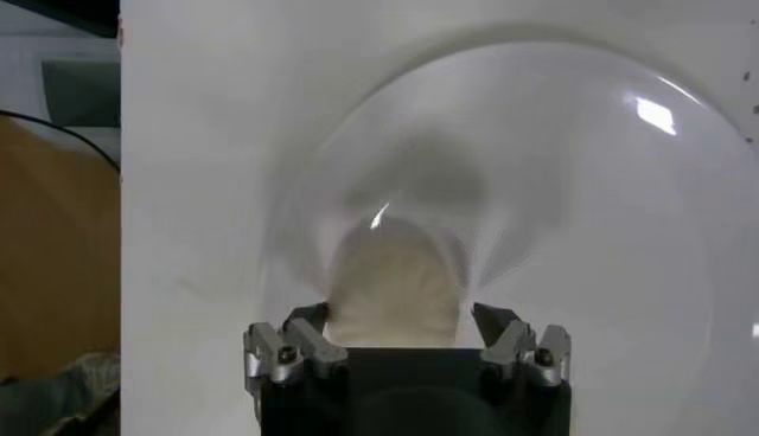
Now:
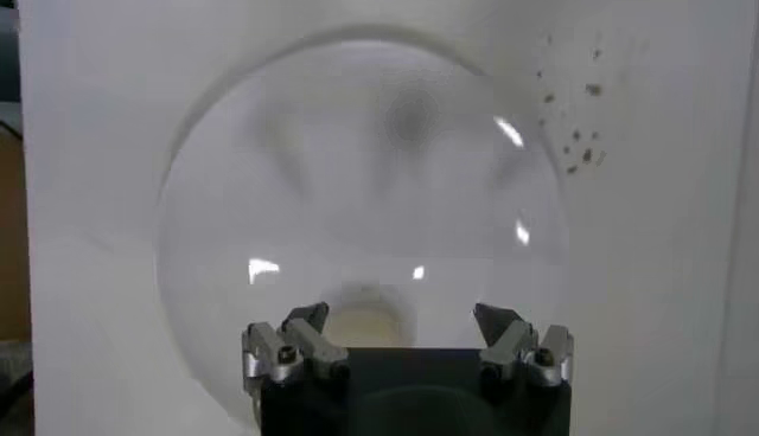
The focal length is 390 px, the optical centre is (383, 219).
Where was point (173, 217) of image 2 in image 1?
[284, 264]
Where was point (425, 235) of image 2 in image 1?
[589, 288]
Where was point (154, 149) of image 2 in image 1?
[260, 181]
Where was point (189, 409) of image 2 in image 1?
out of view
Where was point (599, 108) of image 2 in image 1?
out of view
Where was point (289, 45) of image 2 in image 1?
[422, 52]
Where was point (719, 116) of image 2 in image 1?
out of view
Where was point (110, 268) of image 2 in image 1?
[207, 320]
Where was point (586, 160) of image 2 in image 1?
out of view
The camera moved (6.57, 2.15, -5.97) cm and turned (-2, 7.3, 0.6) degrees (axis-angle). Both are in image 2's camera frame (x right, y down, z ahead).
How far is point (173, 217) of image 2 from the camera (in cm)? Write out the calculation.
In image 1: (284, 264)
Lens distortion: small
With the camera's turn undone = (284, 264) rotated by (2, -7.3, -0.6) degrees = (230, 253)
Shift in x = 230 - 173 = 57 px
Pixels from centre = 230 - 383 = -153 px
Depth = (focal length × move right - pixels from centre × move ahead) / shift = (390 × 6.57 - (-153) × (-5.97)) / 57 = (2562.3 - 913.41) / 57 = 1648.89 / 57 = 28.9 cm
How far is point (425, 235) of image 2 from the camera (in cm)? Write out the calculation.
In image 1: (589, 288)
Lens distortion: small
With the camera's turn undone = (589, 288) rotated by (2, -7.3, -0.6) degrees = (529, 269)
Shift in x = 529 - 425 = 104 px
Pixels from centre = 529 - 383 = 146 px
Depth = (focal length × move right - pixels from centre × move ahead) / shift = (390 × 6.57 - 146 × (-5.97)) / 104 = (2562.3 - (-871.62)) / 104 = 3433.92 / 104 = 33.0 cm
